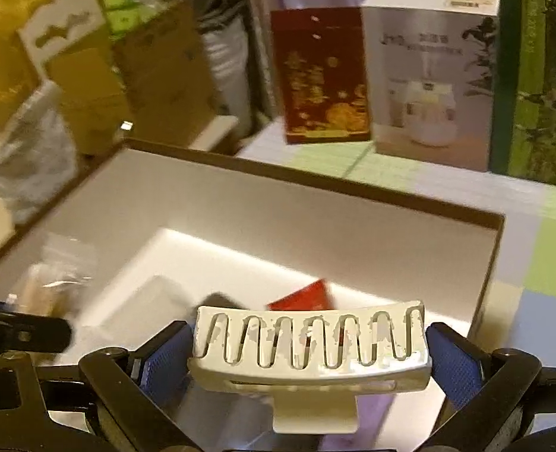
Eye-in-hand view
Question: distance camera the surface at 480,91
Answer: 39.2 cm

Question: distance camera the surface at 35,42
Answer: 111.2 cm

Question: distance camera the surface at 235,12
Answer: 135.3 cm

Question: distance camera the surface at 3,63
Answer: 113.0 cm

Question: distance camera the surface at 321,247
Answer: 35.2 cm

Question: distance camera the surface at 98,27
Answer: 120.4 cm

